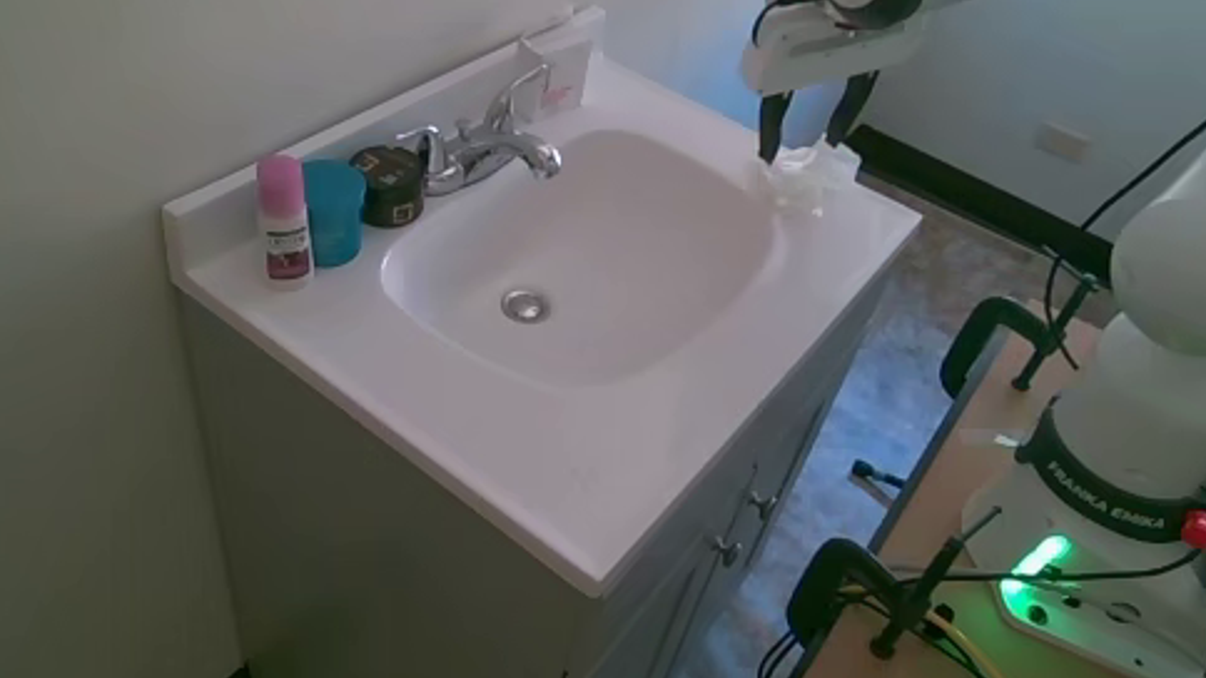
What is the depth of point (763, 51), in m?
0.89
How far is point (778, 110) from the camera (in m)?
0.96
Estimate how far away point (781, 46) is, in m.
0.89
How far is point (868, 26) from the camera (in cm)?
76.3
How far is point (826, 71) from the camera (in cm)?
94.0
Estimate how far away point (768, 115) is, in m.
0.98
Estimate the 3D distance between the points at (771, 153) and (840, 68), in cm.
10.7
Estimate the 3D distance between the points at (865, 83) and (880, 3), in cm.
26.6
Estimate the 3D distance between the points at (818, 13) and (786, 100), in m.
0.09
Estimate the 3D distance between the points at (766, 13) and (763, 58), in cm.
4.0
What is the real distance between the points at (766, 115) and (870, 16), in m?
0.24
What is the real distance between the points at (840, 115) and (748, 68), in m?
0.16
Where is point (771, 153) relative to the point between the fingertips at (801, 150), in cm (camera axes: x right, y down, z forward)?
-3.9, 0.8, -3.4
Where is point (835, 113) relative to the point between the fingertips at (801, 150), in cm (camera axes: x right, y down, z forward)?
3.6, -3.9, -0.5
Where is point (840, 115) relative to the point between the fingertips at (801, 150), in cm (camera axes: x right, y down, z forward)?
3.9, -3.5, -1.1
